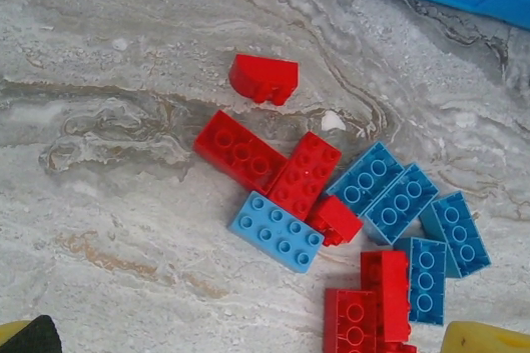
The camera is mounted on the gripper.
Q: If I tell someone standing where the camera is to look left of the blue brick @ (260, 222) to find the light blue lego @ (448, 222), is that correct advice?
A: no
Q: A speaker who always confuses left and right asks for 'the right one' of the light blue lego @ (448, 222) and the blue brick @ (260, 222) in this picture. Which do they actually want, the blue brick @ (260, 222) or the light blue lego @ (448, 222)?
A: the blue brick
